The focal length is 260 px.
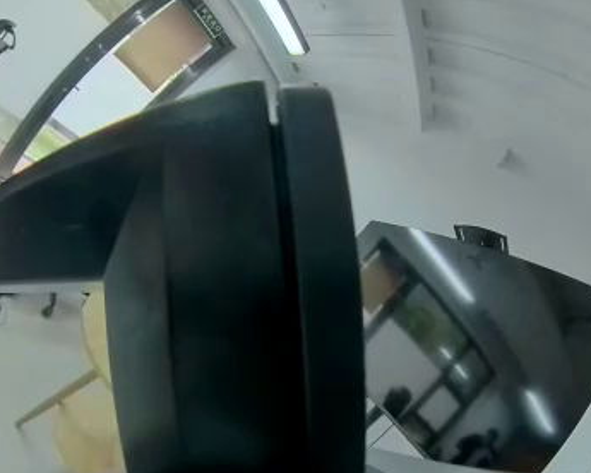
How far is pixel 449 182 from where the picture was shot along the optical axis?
5.287 ft

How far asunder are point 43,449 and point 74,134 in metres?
2.446

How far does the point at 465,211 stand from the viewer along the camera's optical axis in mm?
1465

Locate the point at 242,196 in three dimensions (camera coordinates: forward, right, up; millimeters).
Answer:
(59, -12, 9)

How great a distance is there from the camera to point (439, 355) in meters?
0.712

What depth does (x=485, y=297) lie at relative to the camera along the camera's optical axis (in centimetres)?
74.9

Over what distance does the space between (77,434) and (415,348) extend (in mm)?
1102

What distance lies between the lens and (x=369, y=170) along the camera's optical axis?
6.192 ft

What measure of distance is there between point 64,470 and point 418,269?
4.906 ft

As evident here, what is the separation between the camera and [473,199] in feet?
4.878

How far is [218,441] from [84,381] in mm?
820

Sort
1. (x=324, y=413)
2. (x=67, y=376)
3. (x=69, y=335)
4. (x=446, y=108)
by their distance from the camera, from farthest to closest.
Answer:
(x=446, y=108)
(x=69, y=335)
(x=67, y=376)
(x=324, y=413)

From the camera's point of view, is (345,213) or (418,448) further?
(418,448)

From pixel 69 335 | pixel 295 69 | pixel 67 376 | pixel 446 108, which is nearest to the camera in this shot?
pixel 67 376

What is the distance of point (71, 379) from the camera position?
30.51 inches

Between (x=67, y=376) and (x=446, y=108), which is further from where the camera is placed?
(x=446, y=108)

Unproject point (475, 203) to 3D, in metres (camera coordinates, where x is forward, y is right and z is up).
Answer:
(1.471, 1.065, 0.237)

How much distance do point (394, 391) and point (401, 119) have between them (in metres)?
2.109

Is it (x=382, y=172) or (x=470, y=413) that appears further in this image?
(x=382, y=172)

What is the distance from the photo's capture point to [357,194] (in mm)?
1804

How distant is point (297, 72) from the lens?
2.636 m

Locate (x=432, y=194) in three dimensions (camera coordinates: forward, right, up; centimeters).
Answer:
(160.3, 84.7, 28.2)

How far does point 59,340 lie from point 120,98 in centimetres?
212.9
